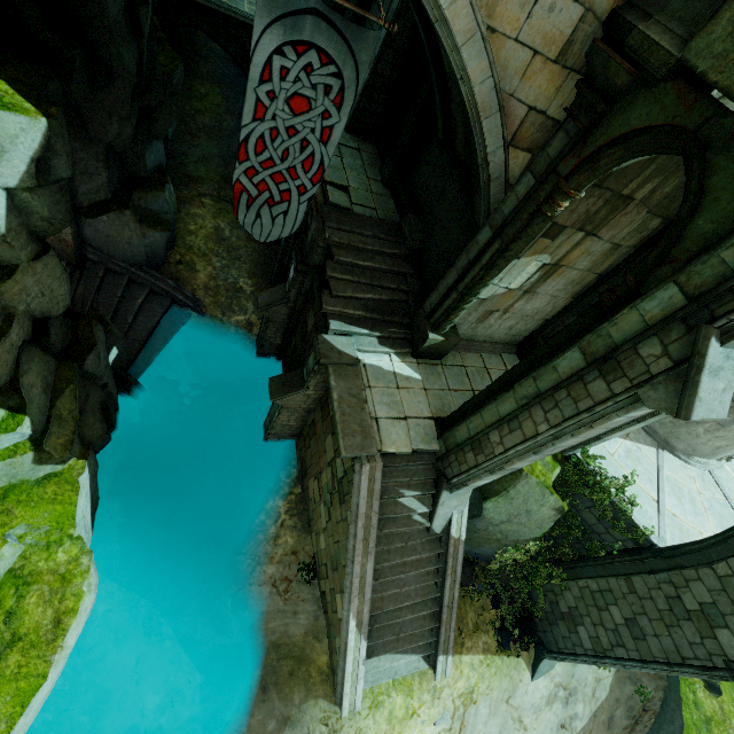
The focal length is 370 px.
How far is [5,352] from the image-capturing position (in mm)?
6516

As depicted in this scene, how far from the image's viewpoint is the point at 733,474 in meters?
13.4

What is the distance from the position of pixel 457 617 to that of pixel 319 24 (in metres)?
13.1

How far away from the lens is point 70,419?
7.93 m

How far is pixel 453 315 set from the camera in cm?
891

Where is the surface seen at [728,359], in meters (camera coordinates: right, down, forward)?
(4.46, -0.09, 4.53)

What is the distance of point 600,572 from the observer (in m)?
9.24

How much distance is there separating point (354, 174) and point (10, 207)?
8.65 meters

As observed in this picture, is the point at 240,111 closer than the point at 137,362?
No

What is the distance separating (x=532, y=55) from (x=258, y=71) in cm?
417

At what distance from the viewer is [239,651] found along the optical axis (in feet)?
31.7

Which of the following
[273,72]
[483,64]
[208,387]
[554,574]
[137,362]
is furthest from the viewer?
[208,387]

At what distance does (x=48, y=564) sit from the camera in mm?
7004

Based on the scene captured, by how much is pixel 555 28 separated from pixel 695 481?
13801 millimetres

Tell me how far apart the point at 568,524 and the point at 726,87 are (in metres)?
10.6

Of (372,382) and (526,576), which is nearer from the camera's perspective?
(372,382)

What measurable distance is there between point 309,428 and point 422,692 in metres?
7.33

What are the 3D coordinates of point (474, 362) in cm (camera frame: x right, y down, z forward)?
(318, -12, 1089)

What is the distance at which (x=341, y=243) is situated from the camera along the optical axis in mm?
9766

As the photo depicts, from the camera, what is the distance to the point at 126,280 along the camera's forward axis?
41.2 feet

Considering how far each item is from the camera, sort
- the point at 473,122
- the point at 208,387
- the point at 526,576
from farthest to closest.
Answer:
the point at 208,387
the point at 526,576
the point at 473,122

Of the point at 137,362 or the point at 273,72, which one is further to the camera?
the point at 137,362

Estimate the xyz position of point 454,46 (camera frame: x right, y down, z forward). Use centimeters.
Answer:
(128, -467, 535)
